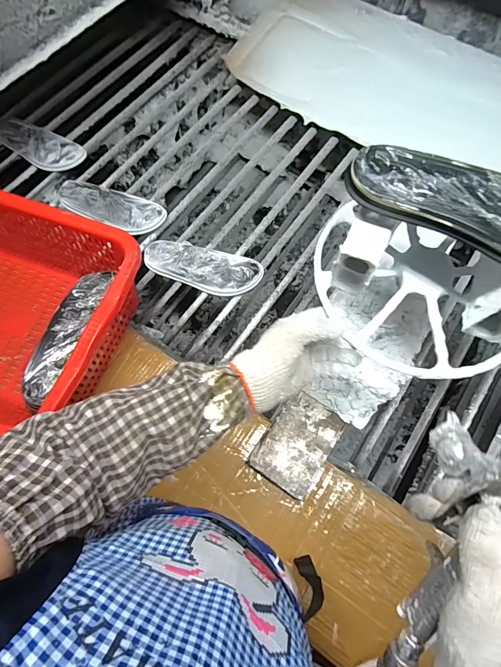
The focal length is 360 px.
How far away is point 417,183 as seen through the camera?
37.4 cm

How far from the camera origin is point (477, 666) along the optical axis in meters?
0.225

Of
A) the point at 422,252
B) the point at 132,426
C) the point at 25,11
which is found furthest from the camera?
the point at 25,11

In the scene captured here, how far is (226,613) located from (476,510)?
0.202m

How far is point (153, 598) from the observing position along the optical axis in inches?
9.92

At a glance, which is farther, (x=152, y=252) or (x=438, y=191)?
(x=152, y=252)

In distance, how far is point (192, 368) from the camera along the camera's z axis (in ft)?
1.315

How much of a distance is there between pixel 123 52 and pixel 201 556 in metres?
1.427

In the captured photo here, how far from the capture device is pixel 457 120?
889mm

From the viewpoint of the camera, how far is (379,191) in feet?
1.208

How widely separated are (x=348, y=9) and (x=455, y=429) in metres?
1.267

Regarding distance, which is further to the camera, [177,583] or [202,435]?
[202,435]

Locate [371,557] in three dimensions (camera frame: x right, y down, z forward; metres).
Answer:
(0.196, 0.366, 0.570)

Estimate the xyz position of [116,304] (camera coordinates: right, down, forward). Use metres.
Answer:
(-0.207, -0.043, 0.557)

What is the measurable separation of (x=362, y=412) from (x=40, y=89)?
1.271 metres

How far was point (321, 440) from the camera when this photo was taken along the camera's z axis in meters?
0.611

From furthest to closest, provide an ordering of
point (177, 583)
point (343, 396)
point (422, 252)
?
1. point (343, 396)
2. point (422, 252)
3. point (177, 583)

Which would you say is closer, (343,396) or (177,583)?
(177,583)

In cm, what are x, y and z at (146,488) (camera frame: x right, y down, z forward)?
(-11.6, 17.3, 39.2)

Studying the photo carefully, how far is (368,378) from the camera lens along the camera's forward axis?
60.7cm

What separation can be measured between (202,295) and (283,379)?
0.448 meters

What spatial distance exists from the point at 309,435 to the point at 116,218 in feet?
2.153

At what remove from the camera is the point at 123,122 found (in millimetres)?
1042
